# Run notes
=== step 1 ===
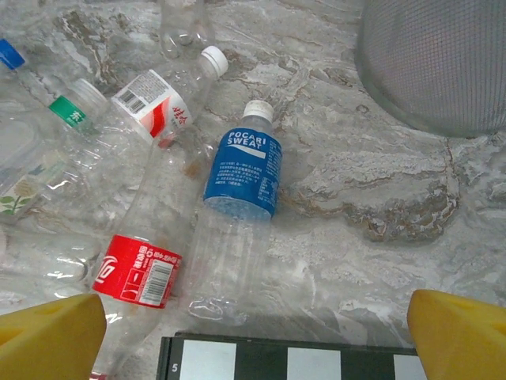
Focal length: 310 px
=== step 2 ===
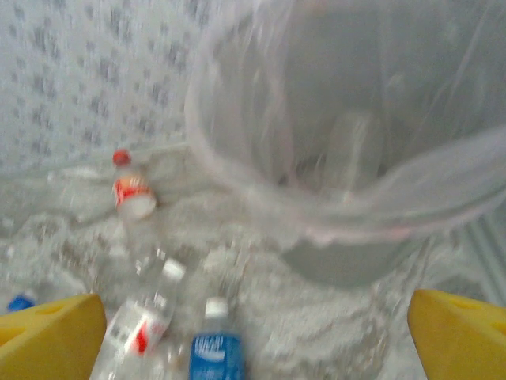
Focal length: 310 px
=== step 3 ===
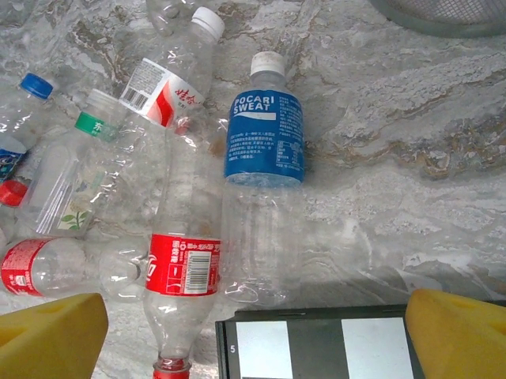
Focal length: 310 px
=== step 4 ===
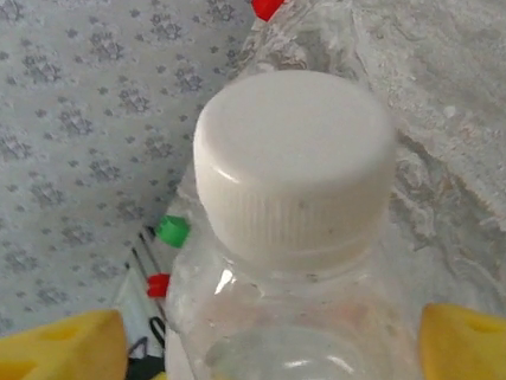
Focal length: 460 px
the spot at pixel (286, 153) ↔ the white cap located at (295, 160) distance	0.2 centimeters
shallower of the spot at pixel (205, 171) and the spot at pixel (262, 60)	the spot at pixel (205, 171)
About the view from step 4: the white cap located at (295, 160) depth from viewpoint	7.6 centimeters
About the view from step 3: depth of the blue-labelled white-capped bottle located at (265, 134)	23.5 centimeters
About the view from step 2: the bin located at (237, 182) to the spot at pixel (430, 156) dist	12.1 centimeters
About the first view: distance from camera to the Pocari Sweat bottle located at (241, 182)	26.0 centimeters
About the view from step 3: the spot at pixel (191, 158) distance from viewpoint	32.5 centimeters
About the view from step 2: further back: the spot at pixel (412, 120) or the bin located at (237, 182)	the spot at pixel (412, 120)
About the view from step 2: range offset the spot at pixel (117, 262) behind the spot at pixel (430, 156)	31.4 centimeters
